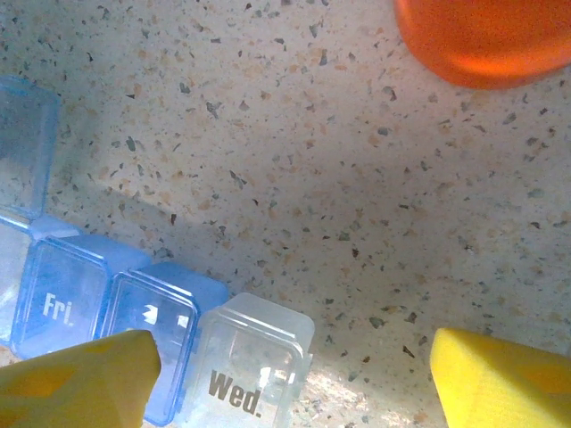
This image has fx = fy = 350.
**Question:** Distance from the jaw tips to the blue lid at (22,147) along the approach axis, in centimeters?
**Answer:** Still 5.9 centimeters.

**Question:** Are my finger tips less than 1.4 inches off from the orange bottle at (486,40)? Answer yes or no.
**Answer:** no

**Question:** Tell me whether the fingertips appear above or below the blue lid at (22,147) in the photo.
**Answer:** The fingertips appear below the blue lid at (22,147) in the photo.

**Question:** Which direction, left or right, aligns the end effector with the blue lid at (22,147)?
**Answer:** I'm going with left.

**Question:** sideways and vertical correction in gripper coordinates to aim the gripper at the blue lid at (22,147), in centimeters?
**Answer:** Move 10.0 centimeters left and 3.9 centimeters up.

